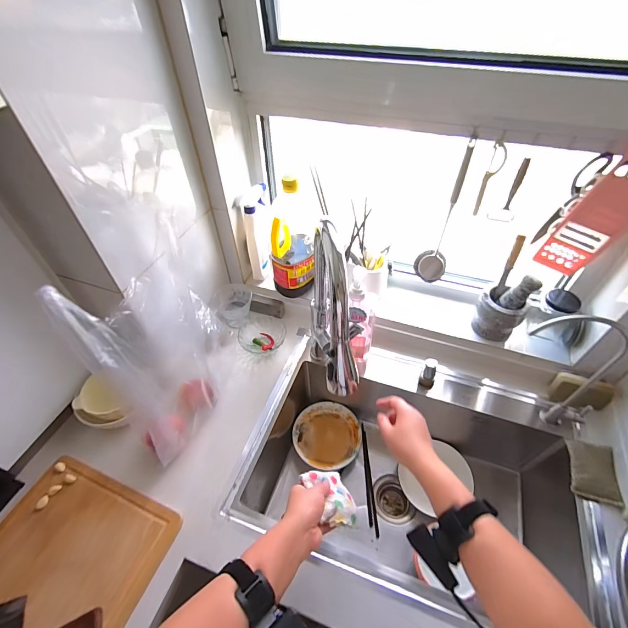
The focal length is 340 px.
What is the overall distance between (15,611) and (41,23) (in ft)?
3.05

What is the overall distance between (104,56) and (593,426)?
1.28 m

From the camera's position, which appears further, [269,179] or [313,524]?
[269,179]

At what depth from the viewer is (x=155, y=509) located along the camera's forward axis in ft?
2.08

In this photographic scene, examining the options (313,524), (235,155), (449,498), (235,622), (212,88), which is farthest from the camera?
(235,155)

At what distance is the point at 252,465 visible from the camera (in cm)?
70.1

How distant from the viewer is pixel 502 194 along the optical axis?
685mm

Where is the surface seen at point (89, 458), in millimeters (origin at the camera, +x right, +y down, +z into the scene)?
(-469, 302, 717)

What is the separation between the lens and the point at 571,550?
630mm

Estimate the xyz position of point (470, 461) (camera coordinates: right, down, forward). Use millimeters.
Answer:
(392, 370, 858)

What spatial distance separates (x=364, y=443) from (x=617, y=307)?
2.137ft

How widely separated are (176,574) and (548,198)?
958mm

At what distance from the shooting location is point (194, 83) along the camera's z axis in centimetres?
64.2

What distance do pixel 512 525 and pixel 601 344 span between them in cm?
46.4

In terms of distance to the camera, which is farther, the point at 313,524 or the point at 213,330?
the point at 213,330

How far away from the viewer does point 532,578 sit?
33.3 cm

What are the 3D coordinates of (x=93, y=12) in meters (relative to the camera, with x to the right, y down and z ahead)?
(-0.400, -0.545, 0.621)

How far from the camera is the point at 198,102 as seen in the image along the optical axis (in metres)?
0.66

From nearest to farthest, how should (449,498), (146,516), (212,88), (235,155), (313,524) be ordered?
(449,498)
(313,524)
(146,516)
(212,88)
(235,155)

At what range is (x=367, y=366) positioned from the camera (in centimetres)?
89.9

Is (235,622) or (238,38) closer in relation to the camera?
(235,622)

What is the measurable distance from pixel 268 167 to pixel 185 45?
300 mm

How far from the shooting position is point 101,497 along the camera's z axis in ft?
2.07
